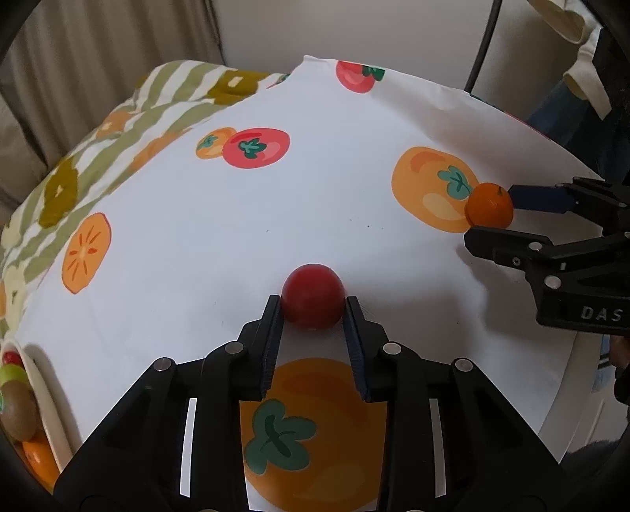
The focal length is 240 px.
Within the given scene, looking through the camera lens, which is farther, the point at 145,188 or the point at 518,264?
the point at 145,188

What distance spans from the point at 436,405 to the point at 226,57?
143.3cm

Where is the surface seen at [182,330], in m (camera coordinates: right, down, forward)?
(-0.077, 0.052, 0.120)

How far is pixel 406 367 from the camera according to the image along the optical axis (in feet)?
0.223

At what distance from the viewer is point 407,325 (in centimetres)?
11.9

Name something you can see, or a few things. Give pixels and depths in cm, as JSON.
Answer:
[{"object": "tablecloth", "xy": [276, 221], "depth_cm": 15.6}, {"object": "red fruit", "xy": [313, 295], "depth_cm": 10.6}]

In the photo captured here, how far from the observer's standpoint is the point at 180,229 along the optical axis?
15.6cm

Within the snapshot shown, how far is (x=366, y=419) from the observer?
0.095 m

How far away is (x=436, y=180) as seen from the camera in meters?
0.171

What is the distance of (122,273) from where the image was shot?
0.454ft

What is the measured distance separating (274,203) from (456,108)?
170mm

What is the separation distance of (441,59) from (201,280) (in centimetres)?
70.5

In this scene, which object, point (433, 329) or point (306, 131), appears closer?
point (433, 329)

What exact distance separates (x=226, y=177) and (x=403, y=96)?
182mm

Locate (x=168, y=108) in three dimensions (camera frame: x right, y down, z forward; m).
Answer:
(-0.409, -0.376, 0.519)

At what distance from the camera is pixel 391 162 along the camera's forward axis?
0.594ft

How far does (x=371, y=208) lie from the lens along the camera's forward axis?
15.9cm

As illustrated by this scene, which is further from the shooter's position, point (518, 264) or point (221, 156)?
point (221, 156)
